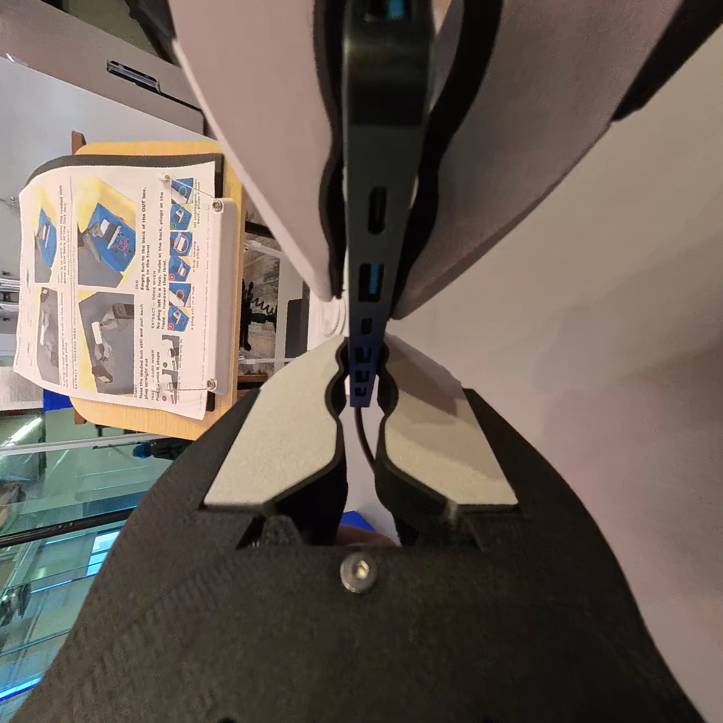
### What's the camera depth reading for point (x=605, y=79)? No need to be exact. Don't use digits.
four centimetres

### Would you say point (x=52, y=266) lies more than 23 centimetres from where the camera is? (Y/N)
Y

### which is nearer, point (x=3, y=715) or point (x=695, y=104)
point (x=695, y=104)

